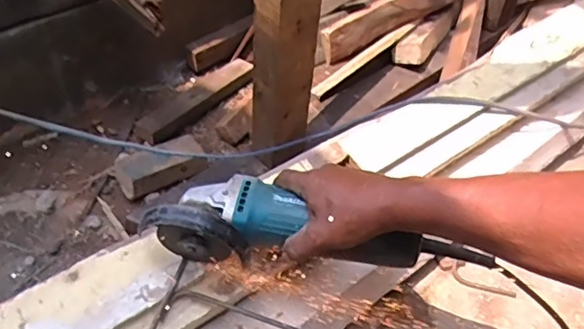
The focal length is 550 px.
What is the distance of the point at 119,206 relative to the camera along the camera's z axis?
2.665ft

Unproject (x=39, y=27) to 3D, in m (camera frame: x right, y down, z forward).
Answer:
(-0.366, -0.199, 0.804)

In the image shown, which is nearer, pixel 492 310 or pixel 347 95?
pixel 492 310

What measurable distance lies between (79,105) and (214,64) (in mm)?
256

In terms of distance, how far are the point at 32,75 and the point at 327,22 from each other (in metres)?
0.478

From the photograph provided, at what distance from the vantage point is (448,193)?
1.466ft

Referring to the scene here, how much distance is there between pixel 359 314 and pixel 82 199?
448 millimetres

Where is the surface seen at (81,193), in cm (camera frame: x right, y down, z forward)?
(-31.2, 4.3, 82.1)

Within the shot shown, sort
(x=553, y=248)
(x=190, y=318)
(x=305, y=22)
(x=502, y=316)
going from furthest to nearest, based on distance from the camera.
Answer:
1. (x=502, y=316)
2. (x=305, y=22)
3. (x=190, y=318)
4. (x=553, y=248)

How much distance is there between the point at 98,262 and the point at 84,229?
22.6 centimetres

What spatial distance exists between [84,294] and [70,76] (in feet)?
1.495

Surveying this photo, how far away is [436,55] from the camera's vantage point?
103.7 centimetres

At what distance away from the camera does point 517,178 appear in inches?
16.99

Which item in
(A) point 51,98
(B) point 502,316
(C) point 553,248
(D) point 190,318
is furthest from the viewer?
(A) point 51,98

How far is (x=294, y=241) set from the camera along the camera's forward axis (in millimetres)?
526

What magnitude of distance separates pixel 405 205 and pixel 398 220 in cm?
1.6

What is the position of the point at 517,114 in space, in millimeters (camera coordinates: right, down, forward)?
(339, -75, 831)

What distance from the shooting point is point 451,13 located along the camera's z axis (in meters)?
1.101

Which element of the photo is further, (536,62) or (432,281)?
(536,62)

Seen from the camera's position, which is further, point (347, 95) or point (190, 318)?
point (347, 95)

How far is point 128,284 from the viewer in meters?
0.560

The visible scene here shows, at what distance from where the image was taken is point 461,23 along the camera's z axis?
1.052m

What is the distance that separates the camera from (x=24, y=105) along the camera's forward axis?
2.756 ft
